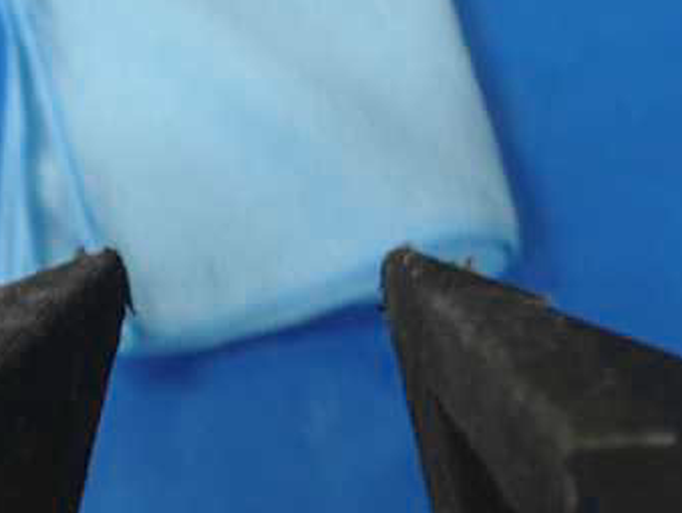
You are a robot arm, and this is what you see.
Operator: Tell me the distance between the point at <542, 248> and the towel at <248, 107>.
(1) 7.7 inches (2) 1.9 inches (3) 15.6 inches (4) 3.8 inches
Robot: (4)
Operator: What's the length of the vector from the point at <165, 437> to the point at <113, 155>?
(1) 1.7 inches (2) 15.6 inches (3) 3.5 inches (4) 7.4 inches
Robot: (3)
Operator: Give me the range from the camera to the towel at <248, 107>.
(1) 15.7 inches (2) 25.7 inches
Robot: (1)
